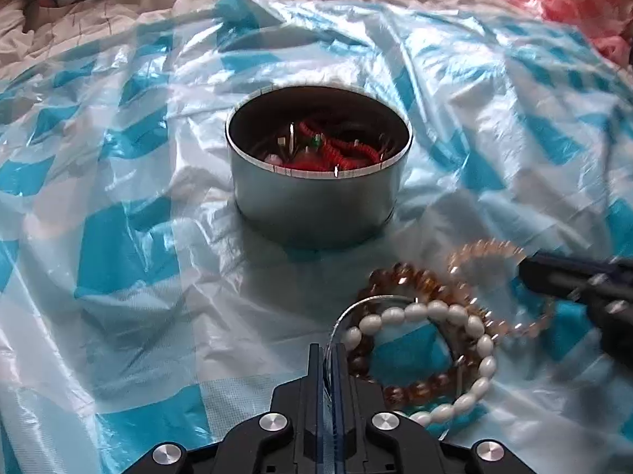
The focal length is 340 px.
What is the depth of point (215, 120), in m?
0.23
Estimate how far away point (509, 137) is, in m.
0.22
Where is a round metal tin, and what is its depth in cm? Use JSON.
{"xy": [317, 174], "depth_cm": 14.0}
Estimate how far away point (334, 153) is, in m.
0.18
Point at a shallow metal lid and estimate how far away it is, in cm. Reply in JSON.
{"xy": [315, 201], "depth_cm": 15.1}
